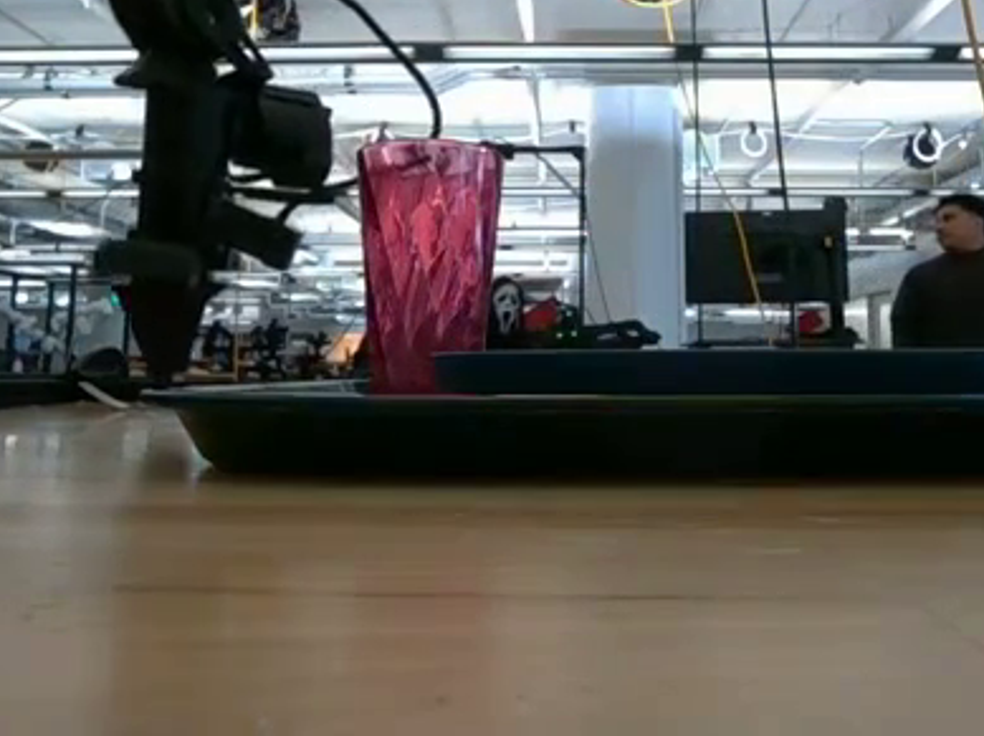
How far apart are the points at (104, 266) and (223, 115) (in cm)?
14.3
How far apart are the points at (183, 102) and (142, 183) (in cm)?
6.2
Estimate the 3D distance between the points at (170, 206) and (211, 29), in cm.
12.4
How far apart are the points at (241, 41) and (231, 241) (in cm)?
14.1
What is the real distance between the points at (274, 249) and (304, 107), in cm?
12.7
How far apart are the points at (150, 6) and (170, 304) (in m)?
0.201
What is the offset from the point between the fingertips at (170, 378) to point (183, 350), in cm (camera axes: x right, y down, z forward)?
0.0, -1.8, 2.0
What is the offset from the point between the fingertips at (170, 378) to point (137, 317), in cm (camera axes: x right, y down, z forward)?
-0.3, -4.5, -4.0
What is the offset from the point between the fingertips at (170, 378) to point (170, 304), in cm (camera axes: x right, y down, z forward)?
1.6, -5.4, -3.4
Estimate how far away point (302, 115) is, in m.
0.628
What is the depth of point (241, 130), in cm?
60.7
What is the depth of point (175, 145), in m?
0.559
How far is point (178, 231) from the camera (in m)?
0.563
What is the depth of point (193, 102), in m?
0.562
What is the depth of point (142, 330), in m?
0.555
